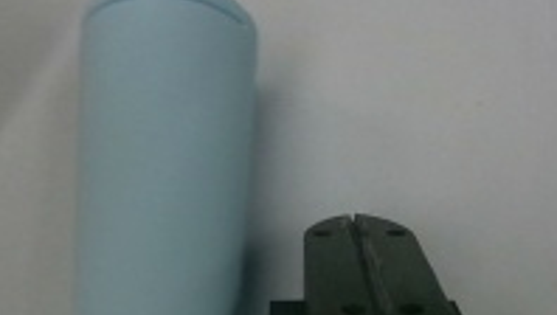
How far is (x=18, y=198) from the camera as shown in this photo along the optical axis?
128 millimetres

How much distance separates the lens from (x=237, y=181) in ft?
0.362

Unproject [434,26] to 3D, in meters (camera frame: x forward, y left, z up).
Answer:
(0.133, -0.033, 0.028)

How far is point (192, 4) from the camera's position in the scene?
0.347ft

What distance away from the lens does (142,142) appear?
0.337 feet

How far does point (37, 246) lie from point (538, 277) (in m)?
0.100

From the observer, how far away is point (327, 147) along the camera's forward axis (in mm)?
126

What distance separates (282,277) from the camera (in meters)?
0.112

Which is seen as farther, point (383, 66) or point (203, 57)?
point (383, 66)

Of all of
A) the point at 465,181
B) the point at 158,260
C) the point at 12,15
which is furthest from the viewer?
the point at 12,15

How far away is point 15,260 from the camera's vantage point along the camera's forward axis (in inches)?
4.88

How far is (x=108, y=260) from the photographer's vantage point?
0.102m

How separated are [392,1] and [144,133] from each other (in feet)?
0.210

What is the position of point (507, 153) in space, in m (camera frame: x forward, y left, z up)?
(0.122, -0.046, 0.001)

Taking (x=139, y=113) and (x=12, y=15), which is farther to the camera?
(x=12, y=15)

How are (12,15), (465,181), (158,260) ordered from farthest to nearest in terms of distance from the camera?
(12,15) → (465,181) → (158,260)

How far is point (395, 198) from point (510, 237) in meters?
0.024

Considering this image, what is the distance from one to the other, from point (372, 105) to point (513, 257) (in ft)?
0.137

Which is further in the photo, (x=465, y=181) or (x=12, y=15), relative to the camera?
(x=12, y=15)

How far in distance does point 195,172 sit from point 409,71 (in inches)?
2.08

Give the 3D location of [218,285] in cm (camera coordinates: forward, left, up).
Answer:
(9.7, 1.0, -2.1)

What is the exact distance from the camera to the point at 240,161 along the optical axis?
0.365ft
